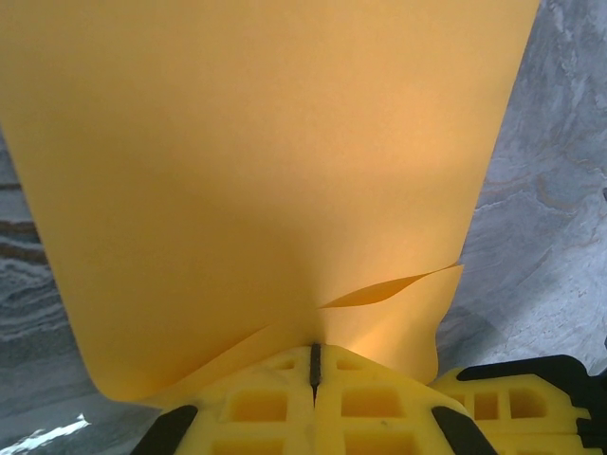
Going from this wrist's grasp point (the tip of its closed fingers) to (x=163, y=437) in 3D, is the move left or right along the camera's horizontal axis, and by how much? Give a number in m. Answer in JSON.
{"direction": "left", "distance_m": 0.022}

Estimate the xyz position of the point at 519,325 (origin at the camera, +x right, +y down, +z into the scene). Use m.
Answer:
(0.100, 0.046, 0.175)

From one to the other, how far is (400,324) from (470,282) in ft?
0.115

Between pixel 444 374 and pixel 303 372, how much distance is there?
0.085m

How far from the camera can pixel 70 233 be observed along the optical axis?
0.052 metres

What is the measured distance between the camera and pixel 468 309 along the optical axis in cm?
13.5

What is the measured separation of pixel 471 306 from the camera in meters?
0.136

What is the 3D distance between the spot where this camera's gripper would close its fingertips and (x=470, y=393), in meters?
0.065

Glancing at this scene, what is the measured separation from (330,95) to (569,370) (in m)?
0.114

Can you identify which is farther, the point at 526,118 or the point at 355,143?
the point at 526,118

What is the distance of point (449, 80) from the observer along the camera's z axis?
3.12 inches

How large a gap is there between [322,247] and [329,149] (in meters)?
0.021

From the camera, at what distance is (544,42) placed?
0.095 metres

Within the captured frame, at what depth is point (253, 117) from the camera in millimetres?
59

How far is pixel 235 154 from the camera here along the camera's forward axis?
6.0cm

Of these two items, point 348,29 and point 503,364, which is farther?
point 503,364

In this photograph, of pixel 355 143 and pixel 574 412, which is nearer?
pixel 355 143

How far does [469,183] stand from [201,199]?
7.3cm

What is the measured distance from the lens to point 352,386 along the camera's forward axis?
69 millimetres

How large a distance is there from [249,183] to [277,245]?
0.015 m

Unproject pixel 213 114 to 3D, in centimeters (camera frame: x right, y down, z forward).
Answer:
(-1.4, -1.7, 5.6)

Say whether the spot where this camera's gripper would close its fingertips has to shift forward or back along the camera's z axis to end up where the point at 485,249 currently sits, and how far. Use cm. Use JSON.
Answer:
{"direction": "forward", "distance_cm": 3.0}

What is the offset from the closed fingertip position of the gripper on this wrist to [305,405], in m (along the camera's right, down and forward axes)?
(-0.002, -0.005, -0.031)

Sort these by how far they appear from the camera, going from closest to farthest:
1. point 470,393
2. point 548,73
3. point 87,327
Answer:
1. point 87,327
2. point 548,73
3. point 470,393

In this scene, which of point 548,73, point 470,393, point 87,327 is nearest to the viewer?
point 87,327

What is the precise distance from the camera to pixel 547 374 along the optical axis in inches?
4.59

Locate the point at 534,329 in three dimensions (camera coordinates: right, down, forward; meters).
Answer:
(0.118, 0.053, 0.192)
